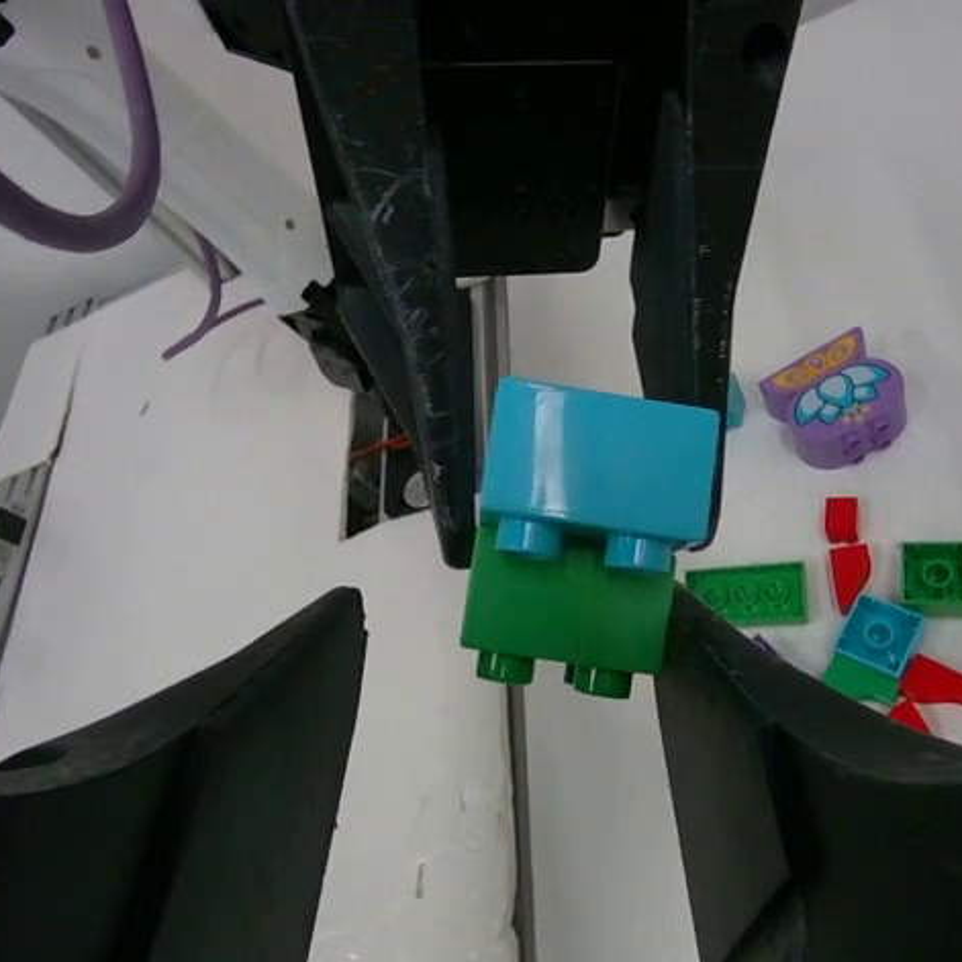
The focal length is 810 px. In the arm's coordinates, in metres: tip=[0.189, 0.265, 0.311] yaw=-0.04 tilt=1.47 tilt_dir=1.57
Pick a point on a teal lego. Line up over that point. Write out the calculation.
Teal lego: pixel (593, 464)
Going straight down, the gripper lands at: (506, 600)
Gap right in the picture ≈ 0.029 m
Gap up in the picture ≈ 0.000 m
Picture right, in the arm's axes = (cos(yaw), sin(yaw)) = (cos(-0.04), sin(-0.04)) = (0.999, -0.040)
Picture up, in the arm's axes = (-sin(yaw), cos(yaw)) = (0.040, 0.999)
Move = gap right · picture right + gap up · picture up = 0.029 · (0.999, -0.040) + 0.000 · (0.040, 0.999) = (0.029, -0.001) m
New position = tip + move = (0.189, 0.265) + (0.029, -0.001) = (0.218, 0.264) m
Distance to move = √(0.029² + (-0.001)²) = 0.029 m
Lined up to begin with (within 0.02 m)? 0.029 ≥ 0.02, so no
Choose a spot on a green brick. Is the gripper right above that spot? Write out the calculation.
Green brick: pixel (936, 570)
Going straight down, the gripper lands at: (506, 600)
Gap right in the picture ≈ 0.104 m
Gap up in the picture ≈ 0.114 m
Picture right, in the arm's axes = (cos(yaw), sin(yaw)) = (cos(-0.04), sin(-0.04)) = (0.999, -0.040)
Picture up, in the arm's axes = (-sin(yaw), cos(yaw)) = (0.040, 0.999)
Move = gap right · picture right + gap up · picture up = 0.104 · (0.999, -0.040) + 0.114 · (0.040, 0.999) = (0.108, 0.110) m
New position = tip + move = (0.189, 0.265) + (0.108, 0.110) = (0.297, 0.375) m
Distance to move = √(0.108² + 0.110²) = 0.154 m
Lined up (within 0.02 m)? 0.154 ≥ 0.02, so no
